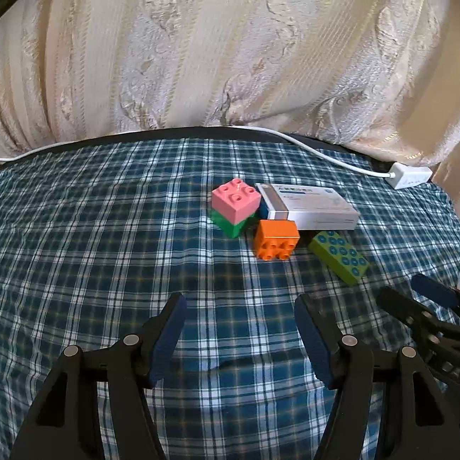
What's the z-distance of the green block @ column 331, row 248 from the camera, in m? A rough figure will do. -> ~0.19 m.
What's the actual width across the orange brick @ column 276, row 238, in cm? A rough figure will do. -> ~4 cm.
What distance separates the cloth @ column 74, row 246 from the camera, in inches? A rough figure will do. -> ~7 in.
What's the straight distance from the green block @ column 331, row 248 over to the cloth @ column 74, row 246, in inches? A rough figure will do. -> ~10 in.
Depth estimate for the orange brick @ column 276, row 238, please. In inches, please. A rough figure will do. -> ~7 in.
